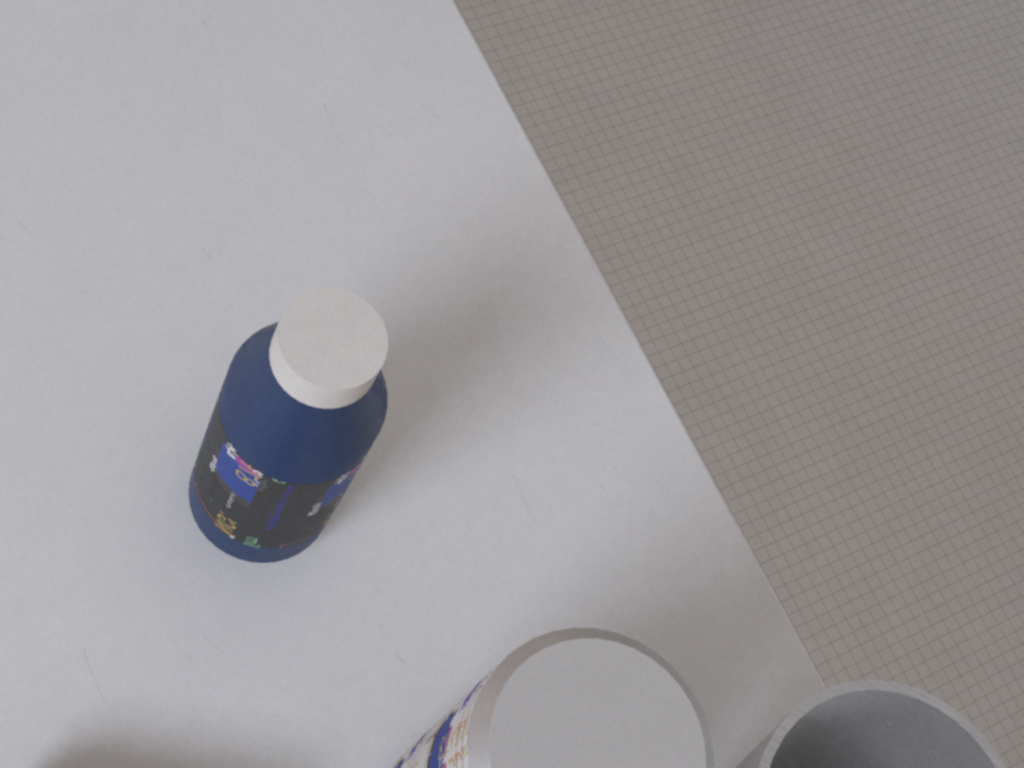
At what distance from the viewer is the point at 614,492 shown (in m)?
0.623

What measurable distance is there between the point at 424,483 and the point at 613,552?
0.069 metres

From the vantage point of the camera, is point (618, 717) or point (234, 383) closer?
point (618, 717)

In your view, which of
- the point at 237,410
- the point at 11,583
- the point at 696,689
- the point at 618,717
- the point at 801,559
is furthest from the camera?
the point at 801,559

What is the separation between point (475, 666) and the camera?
584mm

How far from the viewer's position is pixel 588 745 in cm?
45.4

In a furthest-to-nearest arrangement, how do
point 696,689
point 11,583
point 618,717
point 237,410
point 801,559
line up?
point 801,559
point 696,689
point 11,583
point 237,410
point 618,717

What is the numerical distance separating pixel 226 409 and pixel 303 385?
0.133 feet

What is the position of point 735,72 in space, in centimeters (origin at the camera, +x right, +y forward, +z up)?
(21.6, 174.2, 30.2)

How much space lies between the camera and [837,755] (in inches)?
21.70

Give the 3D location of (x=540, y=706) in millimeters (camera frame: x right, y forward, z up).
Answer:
(7, 455, -81)

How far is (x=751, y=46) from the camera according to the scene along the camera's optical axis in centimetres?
176.0

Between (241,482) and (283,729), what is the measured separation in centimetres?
8.6

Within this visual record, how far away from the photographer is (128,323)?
59.7 centimetres

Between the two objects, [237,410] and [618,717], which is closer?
[618,717]

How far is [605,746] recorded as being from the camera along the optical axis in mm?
455

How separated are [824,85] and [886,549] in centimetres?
47.9

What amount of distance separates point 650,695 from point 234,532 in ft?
0.514

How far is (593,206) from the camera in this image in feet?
5.354

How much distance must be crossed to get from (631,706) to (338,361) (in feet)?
0.388

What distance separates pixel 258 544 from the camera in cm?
56.0

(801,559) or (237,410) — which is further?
(801,559)

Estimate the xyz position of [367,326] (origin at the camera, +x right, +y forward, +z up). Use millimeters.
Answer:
(-39, 484, 15)
